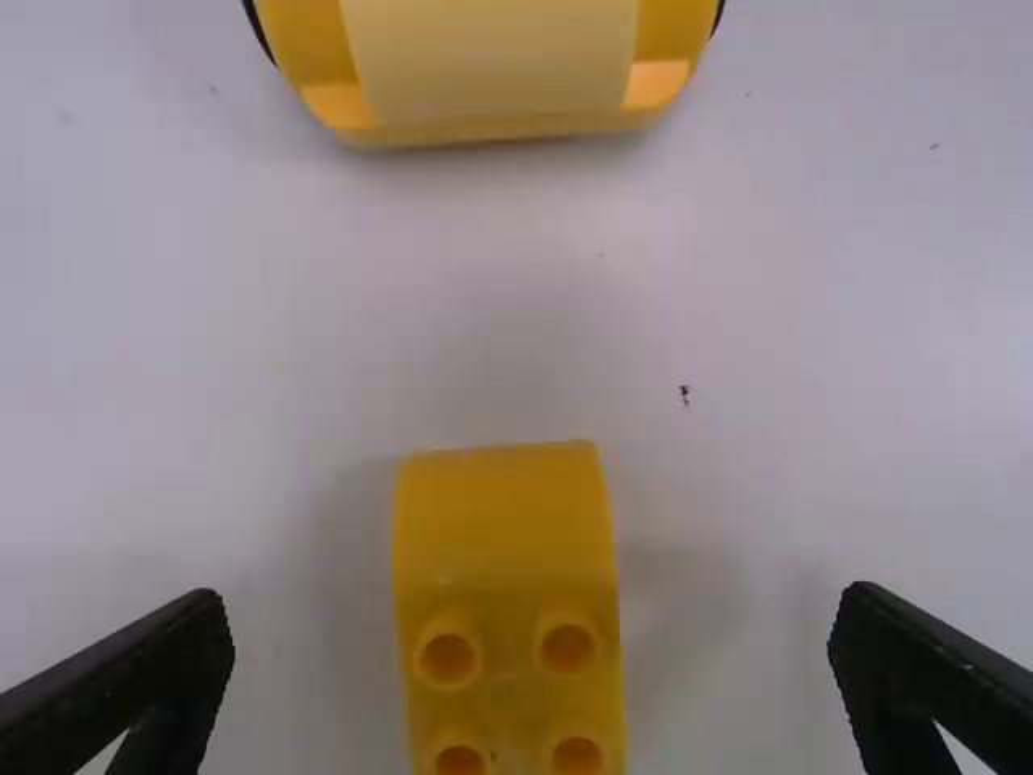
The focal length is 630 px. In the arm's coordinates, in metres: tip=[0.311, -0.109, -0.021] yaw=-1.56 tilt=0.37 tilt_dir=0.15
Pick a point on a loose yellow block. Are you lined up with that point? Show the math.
Loose yellow block: at (507, 580)
Spot straight below the gripper: (533, 622)
Gap right in the image ≈ -0.003 m
Gap up in the image ≈ 0.010 m
Image right, in the arm's axes = (cos(yaw), sin(yaw)) = (cos(-1.56), sin(-1.56)) = (0.011, -1.000)
Image up, in the arm's axes = (-sin(yaw), cos(yaw)) = (1.000, 0.011)
Move = gap right × image right + gap up × image up = -0.003 × (0.011, -1.000) + 0.010 × (1.000, 0.011) = (0.010, 0.003) m
Goal = tip + move = (0.311, -0.109) + (0.010, 0.003) = (0.321, -0.106) m
Distance to move = √(0.010² + 0.003²) = 0.010 m
Lined up (within 0.02 m)? 0.010 < 0.02, so yes
